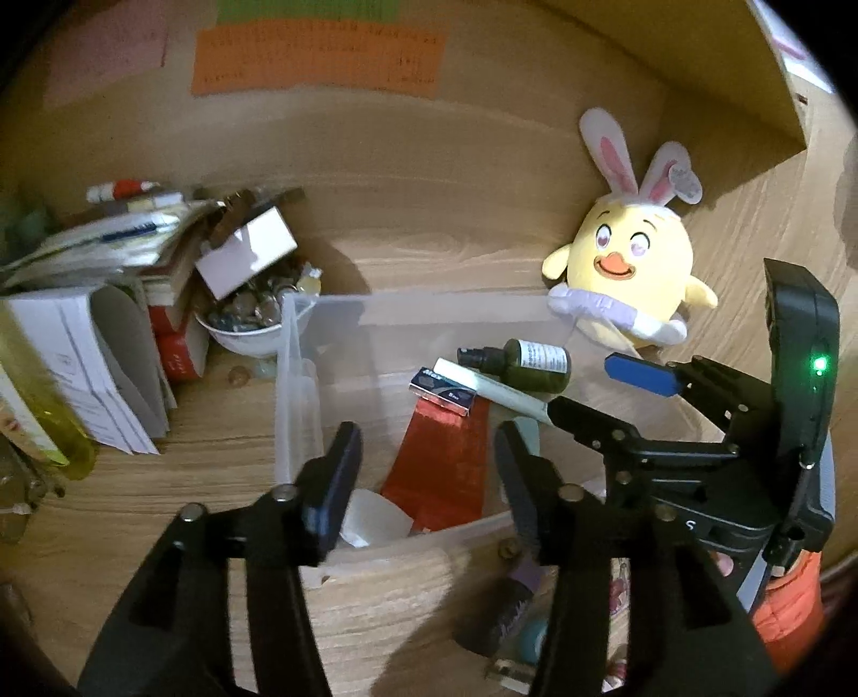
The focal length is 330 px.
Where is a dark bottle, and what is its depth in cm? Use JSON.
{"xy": [529, 366], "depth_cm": 25.0}
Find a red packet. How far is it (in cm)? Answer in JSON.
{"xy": [436, 480], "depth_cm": 17.4}
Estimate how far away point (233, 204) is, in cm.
18.4
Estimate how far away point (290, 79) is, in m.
0.18
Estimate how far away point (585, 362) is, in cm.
28.6
